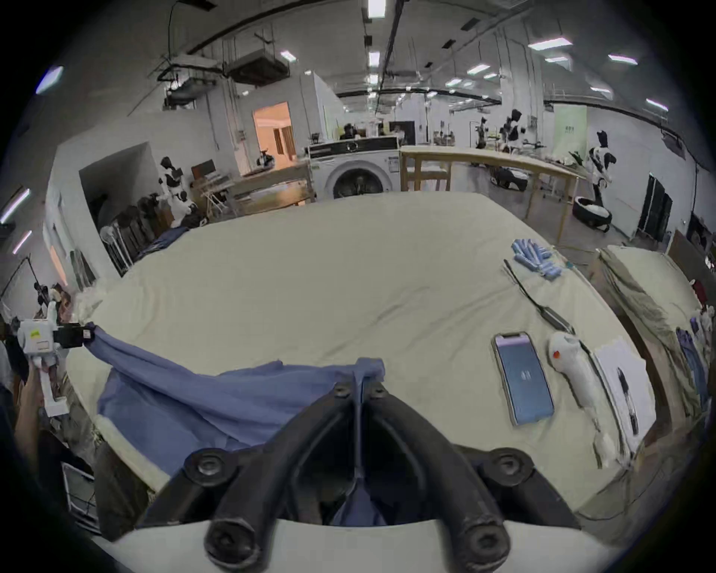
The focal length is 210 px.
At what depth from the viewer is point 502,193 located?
282.1cm

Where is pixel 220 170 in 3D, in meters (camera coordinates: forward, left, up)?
(4.586, 3.896, 3.290)

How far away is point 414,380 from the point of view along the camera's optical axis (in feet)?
0.834

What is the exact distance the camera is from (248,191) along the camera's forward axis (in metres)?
1.440

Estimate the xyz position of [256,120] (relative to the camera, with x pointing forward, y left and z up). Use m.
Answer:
(4.509, 2.975, 4.880)

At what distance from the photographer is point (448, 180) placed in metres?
2.027

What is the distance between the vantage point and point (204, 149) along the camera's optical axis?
3.894m

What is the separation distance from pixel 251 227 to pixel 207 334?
618 millimetres

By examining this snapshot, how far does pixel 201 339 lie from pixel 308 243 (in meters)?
0.385

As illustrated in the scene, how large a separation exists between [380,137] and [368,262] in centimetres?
108.3

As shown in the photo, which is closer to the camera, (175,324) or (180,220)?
(175,324)

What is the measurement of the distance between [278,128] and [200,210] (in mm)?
3740

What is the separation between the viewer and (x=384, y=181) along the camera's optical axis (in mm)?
1304

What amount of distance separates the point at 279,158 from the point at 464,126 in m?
5.926

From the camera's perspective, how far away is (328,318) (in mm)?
359

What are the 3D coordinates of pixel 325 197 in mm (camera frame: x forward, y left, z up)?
(1394, 228, 622)

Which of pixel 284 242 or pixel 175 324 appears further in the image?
pixel 284 242

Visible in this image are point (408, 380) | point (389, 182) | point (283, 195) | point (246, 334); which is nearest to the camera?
point (408, 380)

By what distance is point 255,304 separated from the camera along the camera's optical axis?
41.0cm

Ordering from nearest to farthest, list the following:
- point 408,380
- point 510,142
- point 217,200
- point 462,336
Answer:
point 408,380
point 462,336
point 510,142
point 217,200

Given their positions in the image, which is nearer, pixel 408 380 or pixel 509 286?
pixel 408 380

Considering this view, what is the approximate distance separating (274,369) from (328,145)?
4.416 feet

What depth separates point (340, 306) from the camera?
379 mm
